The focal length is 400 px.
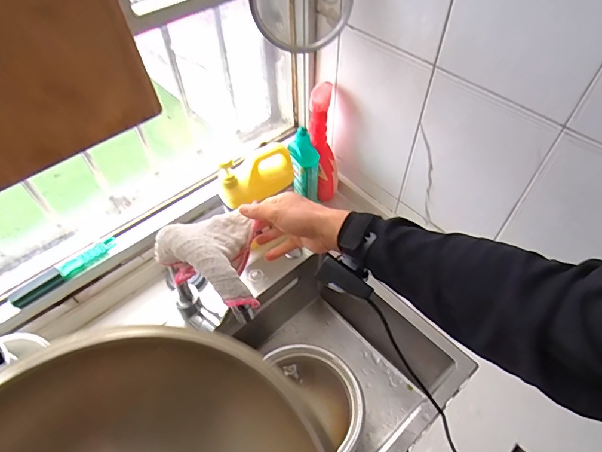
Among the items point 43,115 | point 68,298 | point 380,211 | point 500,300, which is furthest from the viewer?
point 380,211

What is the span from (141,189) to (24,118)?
1.327 ft

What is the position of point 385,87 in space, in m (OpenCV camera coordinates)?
(0.148, -0.242, 0.693)

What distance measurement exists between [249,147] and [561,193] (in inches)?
26.55

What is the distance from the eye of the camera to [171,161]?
0.89 meters

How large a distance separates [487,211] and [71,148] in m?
0.66

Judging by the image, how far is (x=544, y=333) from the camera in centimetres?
31.8

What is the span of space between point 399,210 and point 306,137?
0.832ft

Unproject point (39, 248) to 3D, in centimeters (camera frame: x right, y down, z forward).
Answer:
(-44.7, 3.8, 67.8)

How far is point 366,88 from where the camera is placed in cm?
72.7

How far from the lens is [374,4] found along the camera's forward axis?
61.2 cm

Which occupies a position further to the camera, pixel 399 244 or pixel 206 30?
pixel 206 30

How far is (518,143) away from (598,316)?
371mm

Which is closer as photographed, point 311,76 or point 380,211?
point 311,76

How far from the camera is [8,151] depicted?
1.576 ft

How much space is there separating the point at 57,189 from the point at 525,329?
30.32 inches

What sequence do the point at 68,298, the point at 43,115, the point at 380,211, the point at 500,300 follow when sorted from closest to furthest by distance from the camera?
1. the point at 500,300
2. the point at 43,115
3. the point at 68,298
4. the point at 380,211

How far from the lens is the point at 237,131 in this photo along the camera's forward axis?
96.5 cm

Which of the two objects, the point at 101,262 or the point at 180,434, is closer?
the point at 180,434

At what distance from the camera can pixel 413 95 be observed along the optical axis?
2.165 ft

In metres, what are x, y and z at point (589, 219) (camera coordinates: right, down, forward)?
(0.430, -0.009, 0.591)

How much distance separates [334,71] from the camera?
30.30 inches

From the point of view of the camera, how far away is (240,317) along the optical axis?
0.50 m
